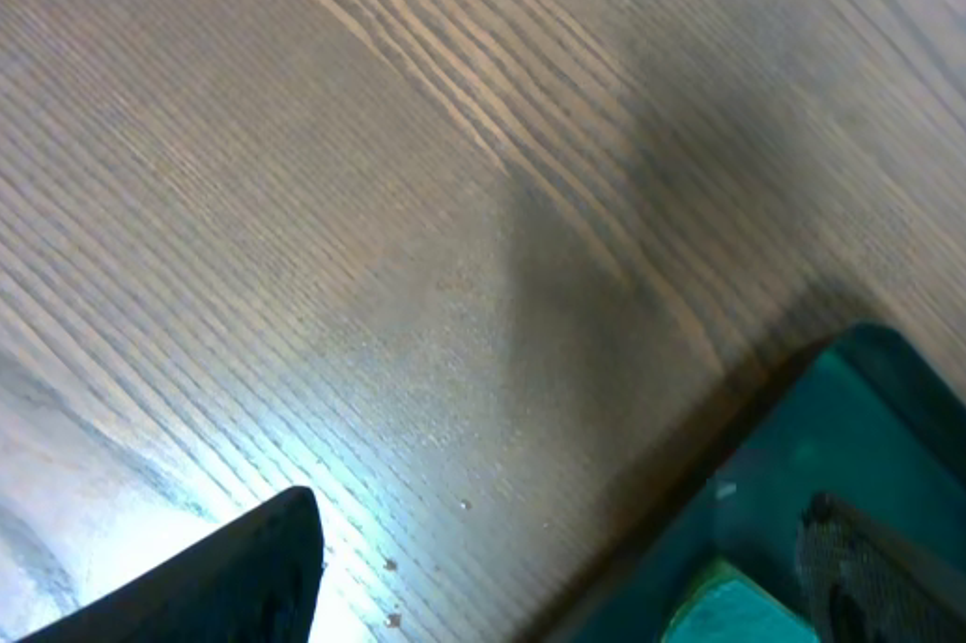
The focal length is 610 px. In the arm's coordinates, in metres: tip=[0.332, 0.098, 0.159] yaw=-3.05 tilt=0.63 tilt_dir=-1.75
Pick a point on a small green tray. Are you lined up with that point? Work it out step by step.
Small green tray: at (877, 436)
Spot straight below the gripper: (481, 443)
Offset right in the image ≈ 0.185 m
Offset up in the image ≈ 0.002 m
Image right, in the arm's axes = (cos(yaw), sin(yaw)) = (cos(-3.05), sin(-3.05)) = (-0.996, -0.091)
Image up, in the arm's axes = (-sin(yaw), cos(yaw)) = (0.091, -0.996)
Move = offset right × image right + offset up × image up = 0.185 × (-0.996, -0.091) + 0.002 × (0.091, -0.996) = (-0.184, -0.019) m
Target = tip + move = (0.332, 0.098) + (-0.184, -0.019) = (0.148, 0.079) m
Distance to move = √((-0.184)² + (-0.019)²) = 0.185 m
Lined up (within 0.02 m)? 0.185 ≥ 0.02, so no
